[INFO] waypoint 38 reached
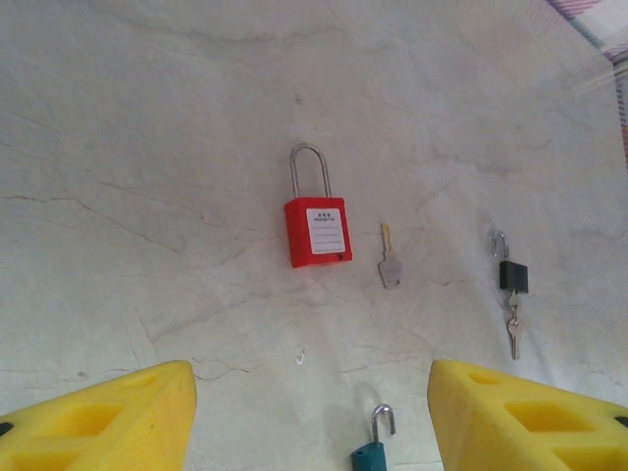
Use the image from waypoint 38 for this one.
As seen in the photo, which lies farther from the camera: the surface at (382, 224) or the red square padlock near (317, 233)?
The surface at (382, 224) sits farther back.
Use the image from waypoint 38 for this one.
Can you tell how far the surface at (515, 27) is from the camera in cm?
50.6 centimeters or so.
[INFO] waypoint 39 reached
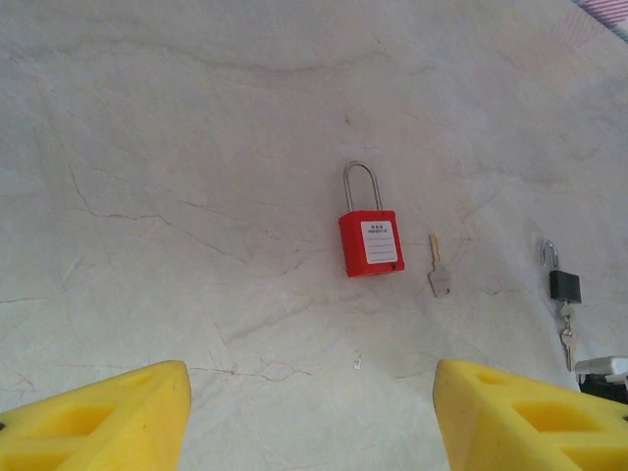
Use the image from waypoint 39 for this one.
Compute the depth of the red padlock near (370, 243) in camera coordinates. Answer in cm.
Roughly 27.0 centimeters.
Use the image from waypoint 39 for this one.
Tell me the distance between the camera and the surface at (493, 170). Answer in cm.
Looks like 38.5 centimeters.
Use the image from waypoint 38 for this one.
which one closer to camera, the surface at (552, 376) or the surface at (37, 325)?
That would be the surface at (37, 325).
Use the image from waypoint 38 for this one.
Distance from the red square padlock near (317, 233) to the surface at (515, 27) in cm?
About 46.0 centimeters.
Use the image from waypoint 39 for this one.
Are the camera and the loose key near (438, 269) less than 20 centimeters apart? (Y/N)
N
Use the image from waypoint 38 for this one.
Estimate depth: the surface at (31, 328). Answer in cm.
Around 18.2 centimeters.
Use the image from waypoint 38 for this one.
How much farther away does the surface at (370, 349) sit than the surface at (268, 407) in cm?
By about 4.8 centimeters.
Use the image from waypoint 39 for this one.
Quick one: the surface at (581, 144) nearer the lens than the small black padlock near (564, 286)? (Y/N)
N
